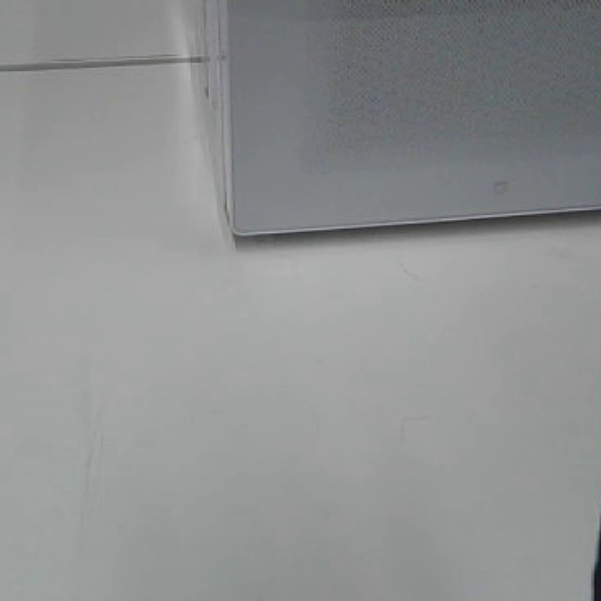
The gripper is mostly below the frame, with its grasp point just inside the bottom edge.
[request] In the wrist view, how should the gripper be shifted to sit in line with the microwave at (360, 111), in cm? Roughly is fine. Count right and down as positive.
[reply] 6, -4
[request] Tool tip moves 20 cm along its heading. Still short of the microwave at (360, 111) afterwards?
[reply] Yes
